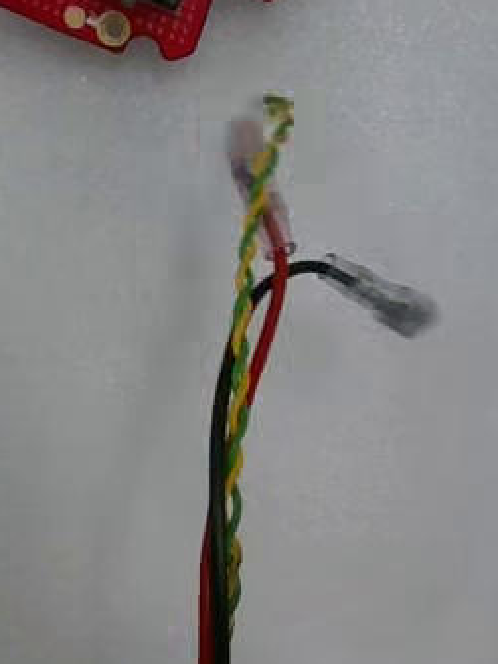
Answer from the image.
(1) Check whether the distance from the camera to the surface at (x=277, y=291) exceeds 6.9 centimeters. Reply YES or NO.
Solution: YES
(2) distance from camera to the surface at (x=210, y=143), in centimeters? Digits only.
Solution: 15
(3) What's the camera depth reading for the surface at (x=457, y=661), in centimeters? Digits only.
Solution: 18
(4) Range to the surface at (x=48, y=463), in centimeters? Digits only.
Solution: 16
